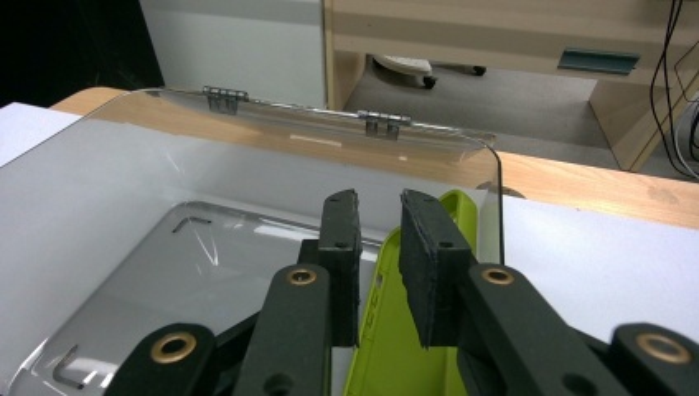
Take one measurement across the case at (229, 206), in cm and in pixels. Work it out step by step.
Actual span: about 24.9 cm
Opposite edges: (37, 268), (467, 130)
Apparent span = sqrt((467 - 37)^2 + (268 - 130)^2) = 452 px
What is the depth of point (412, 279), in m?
0.090
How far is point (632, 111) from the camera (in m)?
1.345
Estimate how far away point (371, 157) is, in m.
0.223
